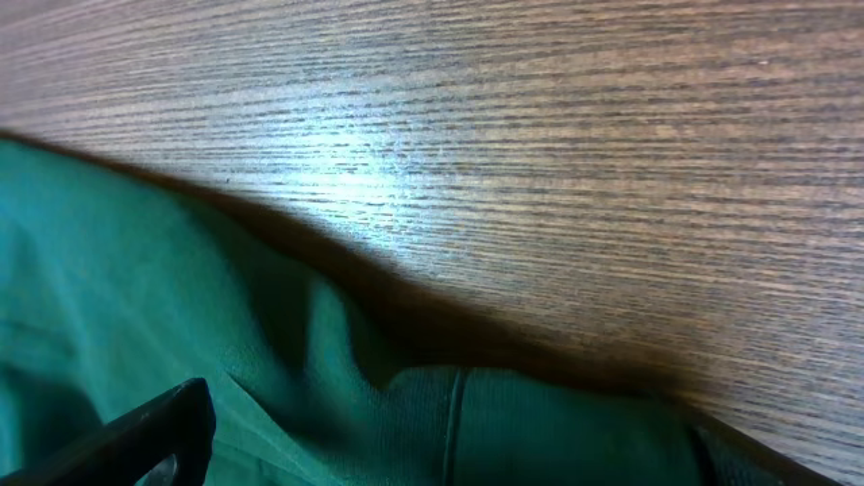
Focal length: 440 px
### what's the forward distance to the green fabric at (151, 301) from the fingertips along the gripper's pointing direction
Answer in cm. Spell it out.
Six centimetres

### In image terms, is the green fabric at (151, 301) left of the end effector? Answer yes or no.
Yes

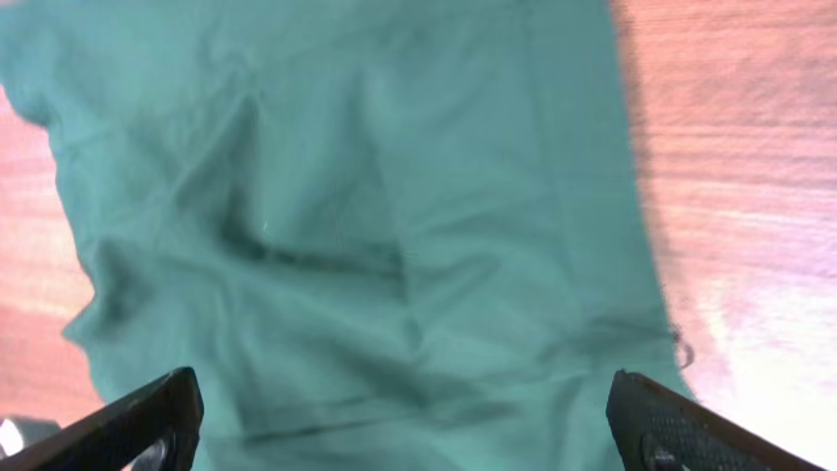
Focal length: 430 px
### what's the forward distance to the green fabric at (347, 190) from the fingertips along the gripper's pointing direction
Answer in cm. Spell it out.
Twenty centimetres

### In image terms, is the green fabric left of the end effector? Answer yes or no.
Yes

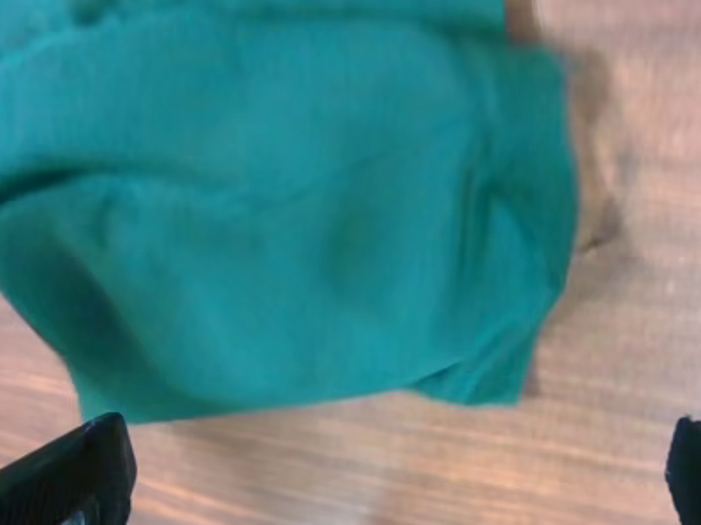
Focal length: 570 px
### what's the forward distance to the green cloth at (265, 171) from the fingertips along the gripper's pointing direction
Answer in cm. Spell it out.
Twenty-six centimetres

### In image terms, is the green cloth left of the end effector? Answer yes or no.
Yes

